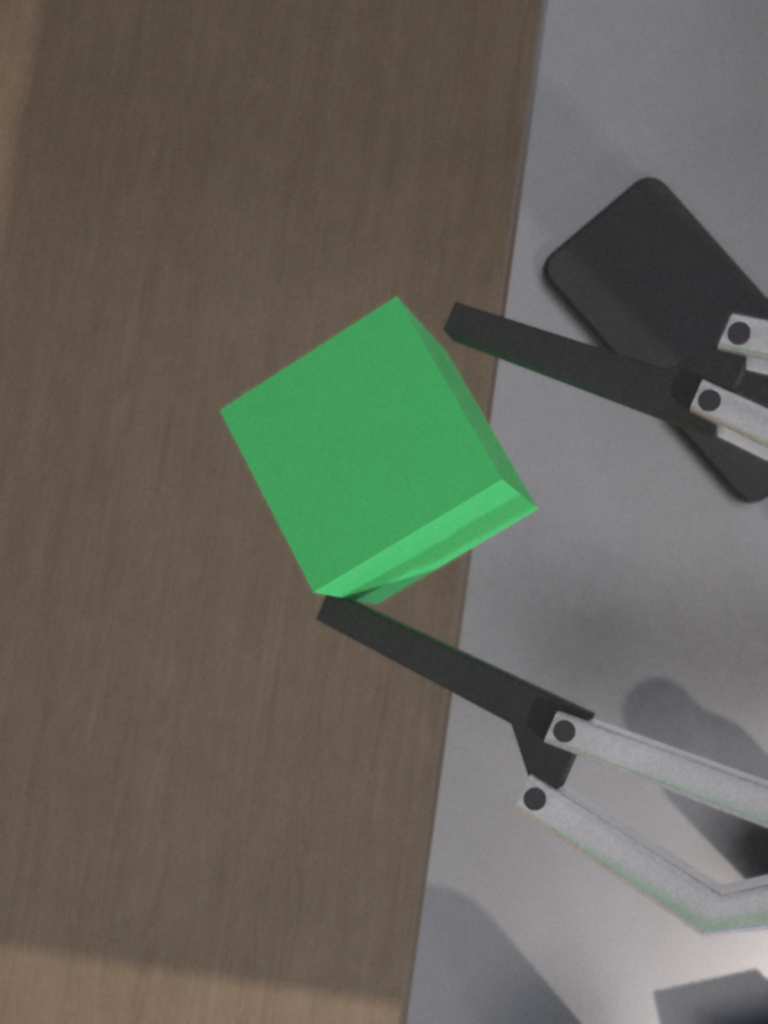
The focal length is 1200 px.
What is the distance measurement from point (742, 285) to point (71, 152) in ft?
2.770

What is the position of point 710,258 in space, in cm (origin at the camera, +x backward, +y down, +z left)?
(-54.1, -11.5, -14.8)

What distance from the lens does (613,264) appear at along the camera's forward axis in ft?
1.773

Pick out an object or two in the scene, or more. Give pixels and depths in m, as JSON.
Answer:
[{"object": "phone", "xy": [663, 303], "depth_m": 0.539}]

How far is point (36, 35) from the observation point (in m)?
1.200

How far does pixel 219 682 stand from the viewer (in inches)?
45.39

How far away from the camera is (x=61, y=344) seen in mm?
1177

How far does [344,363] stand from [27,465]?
979mm

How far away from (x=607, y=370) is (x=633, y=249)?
1.014 ft

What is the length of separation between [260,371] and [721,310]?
694mm

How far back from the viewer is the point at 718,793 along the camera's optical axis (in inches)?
9.15

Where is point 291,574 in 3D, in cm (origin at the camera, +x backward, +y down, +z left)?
(-116.1, 6.1, 9.0)

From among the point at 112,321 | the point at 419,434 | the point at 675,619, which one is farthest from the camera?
the point at 112,321

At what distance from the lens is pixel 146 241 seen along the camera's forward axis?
1.185 m

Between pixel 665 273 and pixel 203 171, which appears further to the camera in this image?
pixel 203 171

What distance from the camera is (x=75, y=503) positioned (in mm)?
1166

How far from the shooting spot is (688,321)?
0.539m

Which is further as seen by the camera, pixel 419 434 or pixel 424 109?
pixel 424 109
